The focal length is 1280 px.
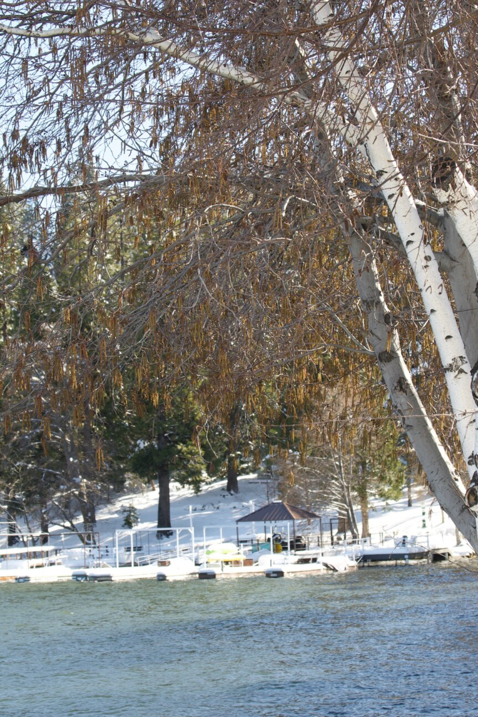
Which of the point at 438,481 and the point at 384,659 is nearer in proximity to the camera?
the point at 438,481

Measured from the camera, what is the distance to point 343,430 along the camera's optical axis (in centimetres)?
875

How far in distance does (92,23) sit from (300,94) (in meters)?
1.17

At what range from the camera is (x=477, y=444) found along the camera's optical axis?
5.33 metres

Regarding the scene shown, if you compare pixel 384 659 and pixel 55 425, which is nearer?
pixel 55 425

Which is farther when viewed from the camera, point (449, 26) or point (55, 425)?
point (55, 425)

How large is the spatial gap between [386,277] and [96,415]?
1.93 metres

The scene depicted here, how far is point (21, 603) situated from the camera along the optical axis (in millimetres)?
41988

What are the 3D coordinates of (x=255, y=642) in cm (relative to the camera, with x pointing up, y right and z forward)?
(-635, 36, 2857)

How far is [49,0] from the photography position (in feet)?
20.4

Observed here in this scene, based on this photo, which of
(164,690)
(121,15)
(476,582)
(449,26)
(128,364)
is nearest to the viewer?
(449,26)

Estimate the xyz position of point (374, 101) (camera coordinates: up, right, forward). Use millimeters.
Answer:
(1088, 575, 5460)

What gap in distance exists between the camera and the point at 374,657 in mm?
25175

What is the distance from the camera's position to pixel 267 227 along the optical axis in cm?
704

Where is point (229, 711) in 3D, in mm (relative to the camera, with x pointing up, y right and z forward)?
(-5417, -145, 19625)

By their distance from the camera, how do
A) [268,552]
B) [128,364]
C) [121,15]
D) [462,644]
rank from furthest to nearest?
[268,552] > [462,644] > [128,364] > [121,15]

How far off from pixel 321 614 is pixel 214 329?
1104 inches

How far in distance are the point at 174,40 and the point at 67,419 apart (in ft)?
6.78

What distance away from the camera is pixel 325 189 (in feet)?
20.0

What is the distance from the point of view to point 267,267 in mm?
7009

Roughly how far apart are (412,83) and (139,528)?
5838 cm

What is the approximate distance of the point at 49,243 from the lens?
6639mm

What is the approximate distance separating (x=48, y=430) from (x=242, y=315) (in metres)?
1.41
